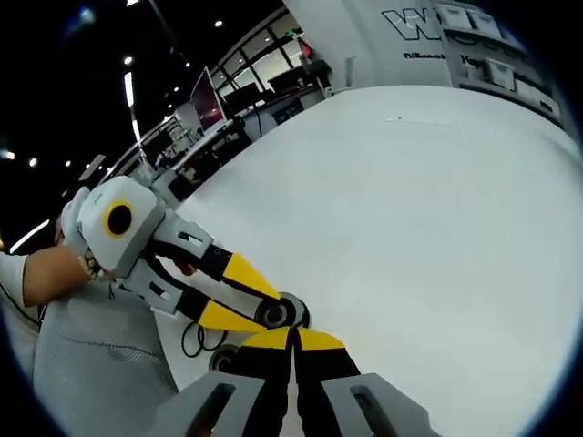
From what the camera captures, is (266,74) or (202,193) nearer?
(202,193)

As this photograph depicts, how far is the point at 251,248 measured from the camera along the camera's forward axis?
0.23 meters

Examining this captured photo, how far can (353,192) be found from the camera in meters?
0.22

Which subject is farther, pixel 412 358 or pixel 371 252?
pixel 371 252

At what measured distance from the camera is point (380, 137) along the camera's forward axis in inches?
11.63

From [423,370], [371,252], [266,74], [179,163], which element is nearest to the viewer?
[423,370]

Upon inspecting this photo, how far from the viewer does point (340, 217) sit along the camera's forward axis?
205mm

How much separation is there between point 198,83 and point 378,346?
2.939 feet

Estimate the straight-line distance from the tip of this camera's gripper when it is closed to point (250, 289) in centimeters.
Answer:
4.3

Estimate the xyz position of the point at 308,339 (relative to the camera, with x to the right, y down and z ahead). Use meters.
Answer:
(0.007, 0.055, 0.087)

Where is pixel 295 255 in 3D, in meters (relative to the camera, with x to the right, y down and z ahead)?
(0.002, 0.024, 0.194)

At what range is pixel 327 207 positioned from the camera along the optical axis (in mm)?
224

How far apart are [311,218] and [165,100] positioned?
5.54 meters

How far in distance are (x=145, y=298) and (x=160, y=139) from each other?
3.65 meters

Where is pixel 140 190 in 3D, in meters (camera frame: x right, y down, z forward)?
(-0.121, -0.033, 0.114)

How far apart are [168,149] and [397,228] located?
157.85 inches

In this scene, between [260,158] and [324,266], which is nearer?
[324,266]

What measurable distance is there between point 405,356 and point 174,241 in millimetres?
197

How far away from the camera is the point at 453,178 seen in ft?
0.54

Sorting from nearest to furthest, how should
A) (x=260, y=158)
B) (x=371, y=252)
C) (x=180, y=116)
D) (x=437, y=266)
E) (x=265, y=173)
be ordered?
(x=437, y=266) < (x=371, y=252) < (x=265, y=173) < (x=260, y=158) < (x=180, y=116)

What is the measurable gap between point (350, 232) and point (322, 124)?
420mm

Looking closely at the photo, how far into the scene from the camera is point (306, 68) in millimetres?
1707

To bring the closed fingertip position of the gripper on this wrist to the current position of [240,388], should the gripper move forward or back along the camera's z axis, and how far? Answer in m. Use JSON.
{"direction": "back", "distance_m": 0.080}

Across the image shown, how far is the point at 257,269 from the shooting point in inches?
7.99

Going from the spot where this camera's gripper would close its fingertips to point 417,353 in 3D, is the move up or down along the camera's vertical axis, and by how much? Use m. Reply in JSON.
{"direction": "down", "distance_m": 0.018}

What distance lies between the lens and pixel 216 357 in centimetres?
12.4

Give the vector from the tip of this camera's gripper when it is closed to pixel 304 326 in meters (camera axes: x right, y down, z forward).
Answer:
(0.004, 0.006, 0.000)
